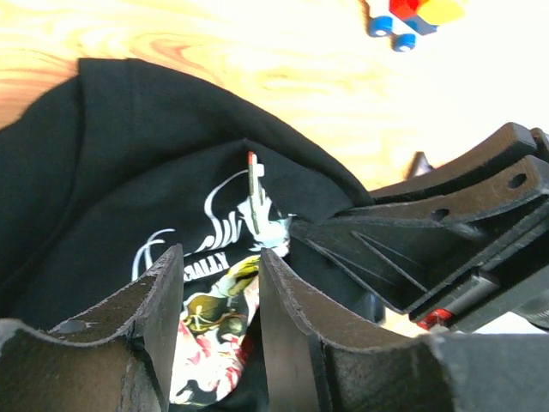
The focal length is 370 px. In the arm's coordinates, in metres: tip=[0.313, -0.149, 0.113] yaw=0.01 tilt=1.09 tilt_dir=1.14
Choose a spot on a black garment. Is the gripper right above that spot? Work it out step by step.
Black garment: at (100, 173)
Where the gripper would land: (112, 240)
Offset right in the picture: about -0.019 m
Offset up in the picture: about 0.037 m
Picture right, in the arm's axes = (cos(yaw), sin(yaw)) = (cos(0.01), sin(0.01)) = (1.000, 0.010)
Picture up, in the arm's axes = (-sin(yaw), cos(yaw)) = (-0.010, 1.000)
Move = offset right * picture right + offset up * picture up = -0.019 * (1.000, 0.010) + 0.037 * (-0.010, 1.000) = (-0.019, 0.037) m
New position = tip + move = (0.313, -0.149) + (-0.019, 0.037) = (0.294, -0.112) m
Length of the move = sqrt((-0.019)^2 + 0.037^2) = 0.042 m
Lined up (within 0.02 m)? 0.042 >= 0.02, so no
